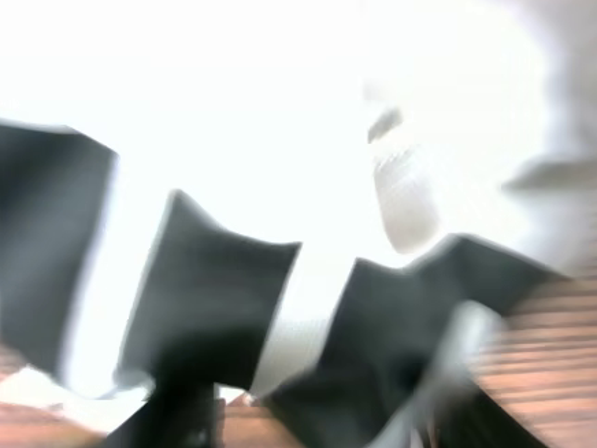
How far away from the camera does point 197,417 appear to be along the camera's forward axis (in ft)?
0.257

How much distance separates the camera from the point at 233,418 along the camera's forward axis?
17.8 centimetres

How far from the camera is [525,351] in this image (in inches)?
6.84

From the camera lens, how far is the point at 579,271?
5.86 inches

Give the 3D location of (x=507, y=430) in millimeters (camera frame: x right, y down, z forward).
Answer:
(29, 29, 60)

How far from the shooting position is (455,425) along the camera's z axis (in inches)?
2.77

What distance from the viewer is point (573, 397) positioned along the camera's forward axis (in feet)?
0.647

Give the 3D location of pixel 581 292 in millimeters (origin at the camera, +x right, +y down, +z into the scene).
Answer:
(104, 25, 156)

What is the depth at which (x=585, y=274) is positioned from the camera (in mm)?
150

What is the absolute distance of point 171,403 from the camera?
0.235 ft

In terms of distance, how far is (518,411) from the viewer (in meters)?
0.200
